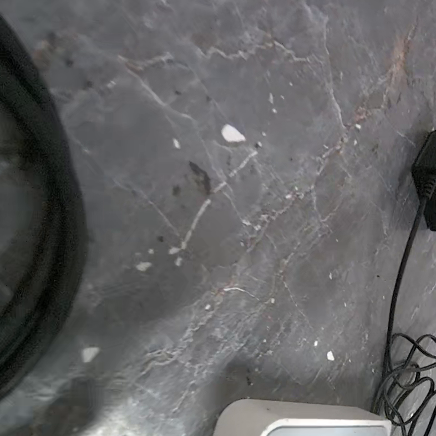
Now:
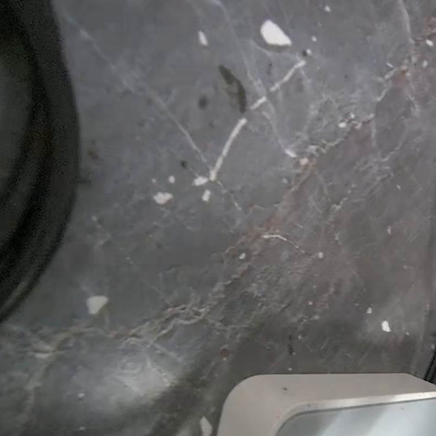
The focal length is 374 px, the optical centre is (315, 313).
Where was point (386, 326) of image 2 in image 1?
[330, 356]
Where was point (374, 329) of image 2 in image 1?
[320, 359]
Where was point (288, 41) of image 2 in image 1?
[243, 138]
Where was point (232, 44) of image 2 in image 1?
[199, 145]
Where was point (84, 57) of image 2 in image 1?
[86, 167]
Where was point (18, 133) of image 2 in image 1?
[34, 228]
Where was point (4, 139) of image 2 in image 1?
[24, 233]
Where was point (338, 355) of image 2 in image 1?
[290, 383]
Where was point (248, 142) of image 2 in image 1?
[212, 217]
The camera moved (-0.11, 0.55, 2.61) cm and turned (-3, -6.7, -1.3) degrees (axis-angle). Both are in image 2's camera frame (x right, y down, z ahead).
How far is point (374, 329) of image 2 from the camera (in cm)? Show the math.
In image 1: (320, 359)
Lens distortion: small
With the camera's turn undone = (320, 359) rotated by (3, 6.7, 1.3) degrees = (363, 340)
Parallax in x = 363 - 374 = -11 px
Pixels from centre = 363 - 315 = 48 px
Depth = (focal length * move right - pixels from centre * move ahead) / parallax = (374 * (-0.11) - 48 * 2.61) / (-11) = (-41.14 - 125.28) / (-11) = -166.42 / (-11) = 15.1 cm
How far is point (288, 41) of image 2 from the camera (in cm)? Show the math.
In image 1: (243, 138)
Lens distortion: small, but non-square pixels can throw off triangulation
Estimated depth: about 10.1 cm
